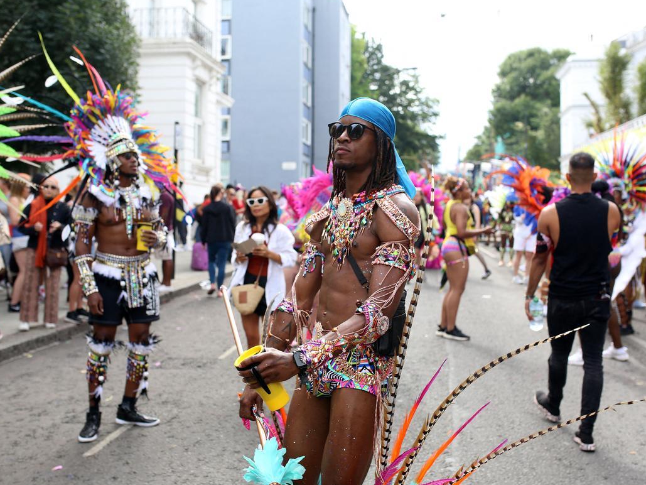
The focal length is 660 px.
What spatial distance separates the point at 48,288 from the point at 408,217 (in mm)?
7067

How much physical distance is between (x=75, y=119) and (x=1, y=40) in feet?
2.86

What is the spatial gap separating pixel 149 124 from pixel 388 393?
20797mm

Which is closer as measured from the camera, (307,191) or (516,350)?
(516,350)

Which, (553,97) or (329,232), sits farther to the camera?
(553,97)

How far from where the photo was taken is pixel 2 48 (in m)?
11.6

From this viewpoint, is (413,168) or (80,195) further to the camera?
(413,168)

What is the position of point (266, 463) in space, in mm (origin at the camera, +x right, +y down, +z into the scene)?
(-205, 801, 2393)

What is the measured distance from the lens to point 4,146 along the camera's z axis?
4.23 meters

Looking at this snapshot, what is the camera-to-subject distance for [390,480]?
2.65 metres

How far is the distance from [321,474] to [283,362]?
1.86 feet

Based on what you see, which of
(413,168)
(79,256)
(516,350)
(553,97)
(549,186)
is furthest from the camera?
(553,97)

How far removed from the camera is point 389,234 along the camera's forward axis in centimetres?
267

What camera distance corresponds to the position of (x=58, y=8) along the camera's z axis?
11.2 m

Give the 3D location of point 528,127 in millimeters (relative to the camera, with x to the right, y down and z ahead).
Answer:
(20836, -11692, 66277)

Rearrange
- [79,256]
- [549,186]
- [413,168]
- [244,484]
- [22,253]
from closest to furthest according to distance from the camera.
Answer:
[244,484]
[79,256]
[549,186]
[22,253]
[413,168]

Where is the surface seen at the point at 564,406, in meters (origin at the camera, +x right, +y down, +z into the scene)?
(2.07, 1.40, 5.62)

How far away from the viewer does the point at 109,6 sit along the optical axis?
41.5 ft

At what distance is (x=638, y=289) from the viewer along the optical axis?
377 inches

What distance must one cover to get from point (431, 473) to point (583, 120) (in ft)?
143

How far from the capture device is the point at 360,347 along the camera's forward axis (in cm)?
265

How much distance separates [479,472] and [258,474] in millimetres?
2405

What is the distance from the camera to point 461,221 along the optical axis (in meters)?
8.00
